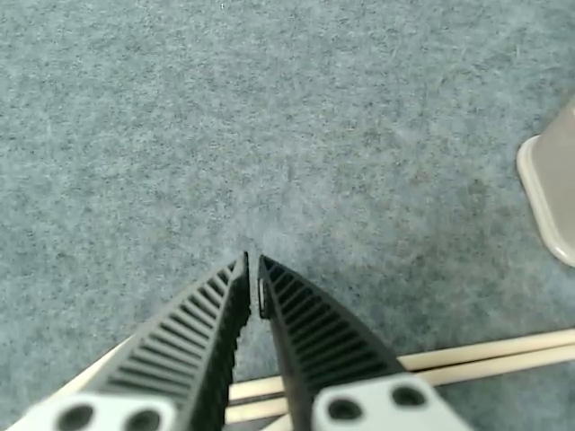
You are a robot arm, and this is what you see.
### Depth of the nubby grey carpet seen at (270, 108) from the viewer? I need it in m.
0.225 meters

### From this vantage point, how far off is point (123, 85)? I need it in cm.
23.7 centimeters

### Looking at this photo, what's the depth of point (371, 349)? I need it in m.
0.085 meters

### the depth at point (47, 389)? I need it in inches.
6.6 inches

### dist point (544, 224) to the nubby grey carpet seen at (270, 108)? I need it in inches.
5.8 inches

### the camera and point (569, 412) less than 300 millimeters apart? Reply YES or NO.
YES

